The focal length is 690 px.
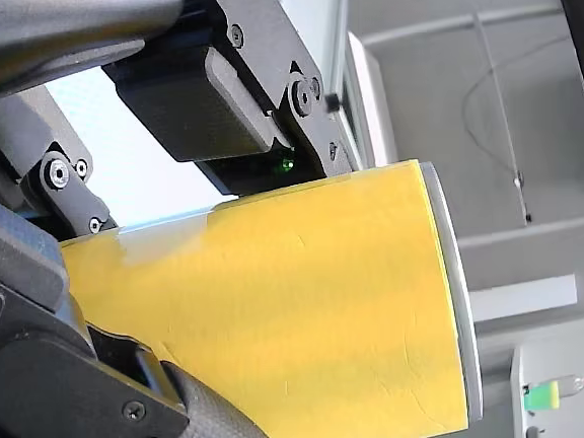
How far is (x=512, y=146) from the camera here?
2367 millimetres

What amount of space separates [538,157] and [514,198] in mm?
179

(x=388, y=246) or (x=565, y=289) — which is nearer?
(x=388, y=246)

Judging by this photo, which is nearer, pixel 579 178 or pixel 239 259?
pixel 239 259

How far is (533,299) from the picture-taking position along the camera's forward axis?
91.25 inches

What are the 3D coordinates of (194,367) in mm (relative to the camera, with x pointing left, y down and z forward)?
(26, 40, 181)

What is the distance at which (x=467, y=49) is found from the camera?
8.048ft

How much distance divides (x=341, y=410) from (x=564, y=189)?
2.330 m

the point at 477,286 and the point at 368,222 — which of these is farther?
the point at 477,286

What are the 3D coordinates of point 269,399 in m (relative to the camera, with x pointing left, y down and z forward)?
(0.006, 0.048, 0.179)

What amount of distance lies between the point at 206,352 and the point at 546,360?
2137 millimetres

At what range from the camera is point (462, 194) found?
7.979 feet

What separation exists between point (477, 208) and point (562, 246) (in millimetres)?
357

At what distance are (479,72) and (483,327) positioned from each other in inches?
36.97

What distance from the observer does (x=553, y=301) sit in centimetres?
228.9

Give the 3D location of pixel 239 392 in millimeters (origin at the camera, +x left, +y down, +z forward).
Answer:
(14, 46, 179)

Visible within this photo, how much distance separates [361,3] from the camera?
2630 millimetres

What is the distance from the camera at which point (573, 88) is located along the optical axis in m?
2.294

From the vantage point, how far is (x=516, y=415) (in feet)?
4.679

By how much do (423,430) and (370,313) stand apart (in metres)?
0.042

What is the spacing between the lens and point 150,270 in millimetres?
193
